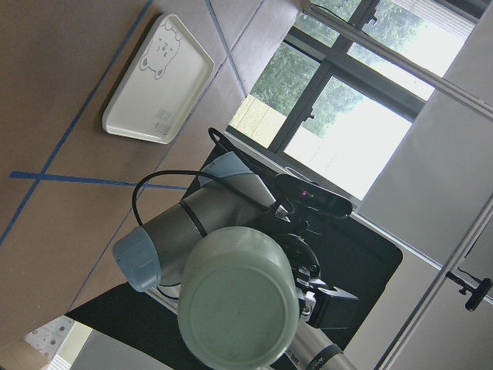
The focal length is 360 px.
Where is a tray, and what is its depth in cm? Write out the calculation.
Pixel: (168, 73)
Endpoints: (132, 137), (191, 35)
Size in the image = sqrt((191 - 132)^2 + (137 - 35)^2) = 118 px
Physical size ≈ 22.3 cm
Distance from the camera = focal length * physical size / size in the image = 360 * 22.3 / 118 = 68.0 cm
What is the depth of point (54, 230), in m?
0.644
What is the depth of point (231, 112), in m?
1.249
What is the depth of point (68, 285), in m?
0.849
